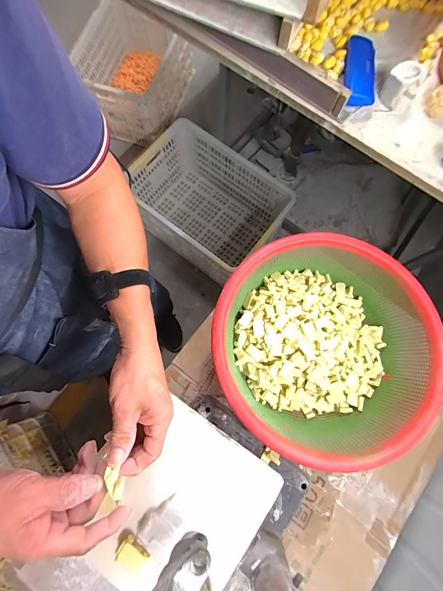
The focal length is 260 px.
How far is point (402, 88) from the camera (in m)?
0.456
